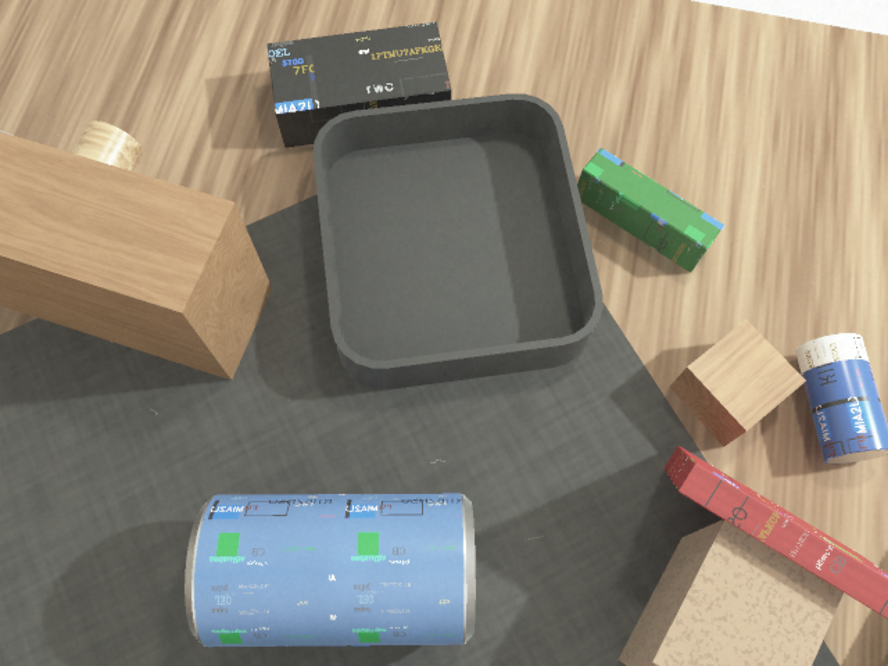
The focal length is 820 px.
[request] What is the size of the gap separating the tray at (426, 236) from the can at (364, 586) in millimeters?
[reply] 62
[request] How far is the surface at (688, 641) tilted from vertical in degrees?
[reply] 90
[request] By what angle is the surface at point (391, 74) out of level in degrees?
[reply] 0
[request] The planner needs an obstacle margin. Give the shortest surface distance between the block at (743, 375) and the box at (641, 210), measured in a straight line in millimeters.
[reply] 44
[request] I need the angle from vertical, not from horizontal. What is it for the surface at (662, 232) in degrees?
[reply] 0
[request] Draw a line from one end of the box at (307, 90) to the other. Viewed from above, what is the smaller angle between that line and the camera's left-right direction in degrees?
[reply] 10
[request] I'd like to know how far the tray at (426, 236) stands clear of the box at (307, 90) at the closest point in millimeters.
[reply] 7
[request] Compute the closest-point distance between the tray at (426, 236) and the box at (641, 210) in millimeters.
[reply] 7
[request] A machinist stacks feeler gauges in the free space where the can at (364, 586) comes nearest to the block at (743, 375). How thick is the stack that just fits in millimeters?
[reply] 129
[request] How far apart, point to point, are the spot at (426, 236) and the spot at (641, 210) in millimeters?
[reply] 121
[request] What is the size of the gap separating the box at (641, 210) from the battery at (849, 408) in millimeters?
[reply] 69
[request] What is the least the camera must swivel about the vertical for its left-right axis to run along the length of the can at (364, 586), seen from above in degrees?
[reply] 0
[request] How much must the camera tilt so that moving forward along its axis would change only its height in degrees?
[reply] 21
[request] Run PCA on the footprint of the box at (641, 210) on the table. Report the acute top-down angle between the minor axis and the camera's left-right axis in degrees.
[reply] 55
